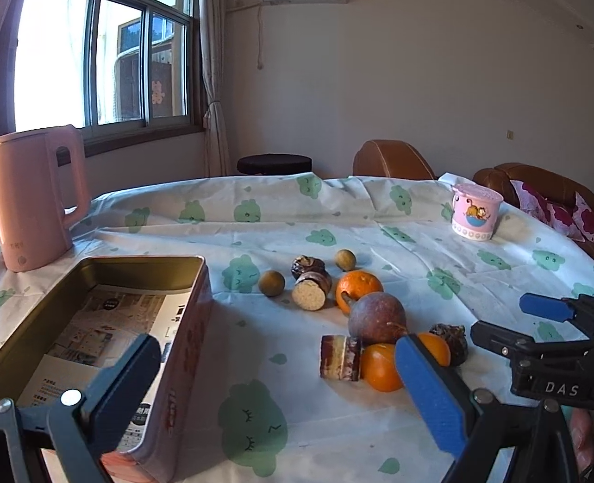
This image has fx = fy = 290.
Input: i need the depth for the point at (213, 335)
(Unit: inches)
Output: 8.8
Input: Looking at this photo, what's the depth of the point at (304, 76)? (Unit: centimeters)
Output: 223.9
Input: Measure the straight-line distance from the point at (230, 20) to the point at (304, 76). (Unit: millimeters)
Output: 952
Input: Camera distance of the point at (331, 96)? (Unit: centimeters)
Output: 228.7
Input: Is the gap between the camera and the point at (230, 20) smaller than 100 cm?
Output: No.
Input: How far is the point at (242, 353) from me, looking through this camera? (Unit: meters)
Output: 0.208
